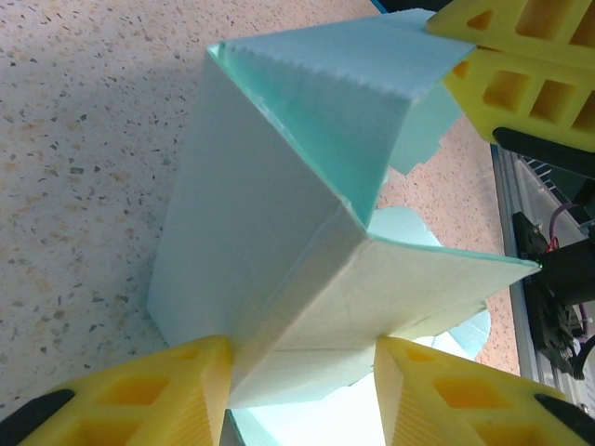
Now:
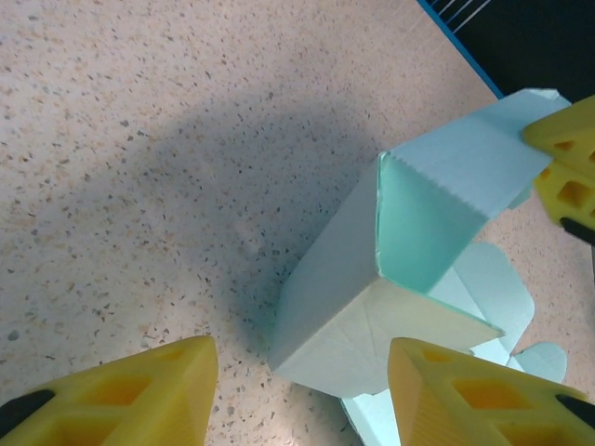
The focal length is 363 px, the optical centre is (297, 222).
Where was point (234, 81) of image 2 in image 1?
out of view
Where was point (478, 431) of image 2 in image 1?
on the gripper
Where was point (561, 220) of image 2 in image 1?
moved
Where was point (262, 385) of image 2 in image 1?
[43, 349]
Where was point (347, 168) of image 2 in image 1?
[199, 76]
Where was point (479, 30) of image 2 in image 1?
out of view
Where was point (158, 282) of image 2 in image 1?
out of view
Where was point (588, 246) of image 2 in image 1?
[492, 173]
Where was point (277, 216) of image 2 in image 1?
[81, 125]
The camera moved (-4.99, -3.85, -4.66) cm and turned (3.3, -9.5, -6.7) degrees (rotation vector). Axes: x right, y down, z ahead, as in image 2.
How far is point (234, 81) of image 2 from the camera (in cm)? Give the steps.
In image 1: out of view, so can't triangulate
Depth ≈ 24.6 cm
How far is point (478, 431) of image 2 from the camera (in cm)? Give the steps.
In image 1: it moves with the camera, so can't triangulate
Depth ≈ 5.3 cm
